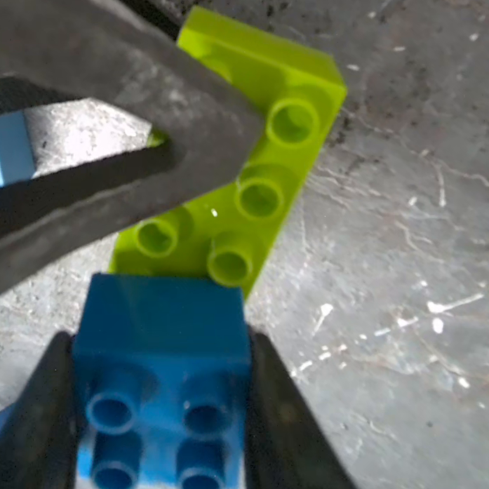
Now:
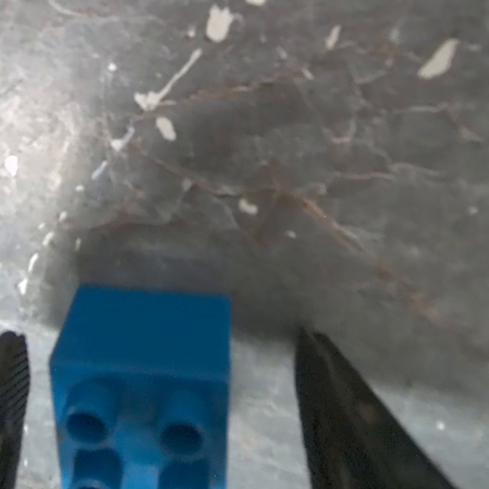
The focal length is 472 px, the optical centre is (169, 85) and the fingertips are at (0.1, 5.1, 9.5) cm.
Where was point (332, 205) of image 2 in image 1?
out of view
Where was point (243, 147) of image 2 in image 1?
[478, 352]
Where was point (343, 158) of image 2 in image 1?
out of view
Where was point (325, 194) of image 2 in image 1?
out of view
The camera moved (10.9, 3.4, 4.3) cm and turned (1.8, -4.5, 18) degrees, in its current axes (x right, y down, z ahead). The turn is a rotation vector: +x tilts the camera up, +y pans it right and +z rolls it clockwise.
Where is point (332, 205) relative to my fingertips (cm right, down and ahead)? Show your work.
Same point in image 1: out of view, so can't triangulate
Estimated depth ≈ 8.8 cm
Right of the camera = (x - centre x) · depth / focal length = (332 - 169) · 8.8 / 472 = 3.0 cm
Down from the camera = (y - centre y) · depth / focal length = (205 - 85) · 8.8 / 472 = 2.2 cm
Offset = (right, down, depth) - fingertips = (3.0, 2.2, 8.8) - (0.1, 5.1, 9.5) = (2.9, -2.9, -0.7) cm
Between the fingers? no
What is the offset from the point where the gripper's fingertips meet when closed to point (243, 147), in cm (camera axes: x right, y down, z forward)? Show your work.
Same point in image 1: (478, 352)
Lens distortion: small
Corrected for the turn = (478, 352) rotated by (-1.8, 4.5, -18) degrees = (616, 265)
Disparity in x = 616 - 243 = 373 px
Pixels from centre = 616 - 169 = 447 px
Depth = (focal length · move right - pixels from centre · move ahead) / disparity = (472 · 10.9 - 447 · 4.3) / 373 = (5144.8 - 1922.1) / 373 = 3222.7 / 373 = 8.6 cm
Right of the camera = (x - centre x) · depth / focal length = (243 - 169) · 8.6 / 472 = 1.3 cm
Down from the camera = (y - centre y) · depth / focal length = (147 - 85) · 8.6 / 472 = 1.1 cm
Offset = (right, down, depth) - fingertips = (1.3, 1.1, 8.6) - (0.1, 5.1, 9.5) = (1.2, -4.0, -0.9) cm
Between the fingers? no
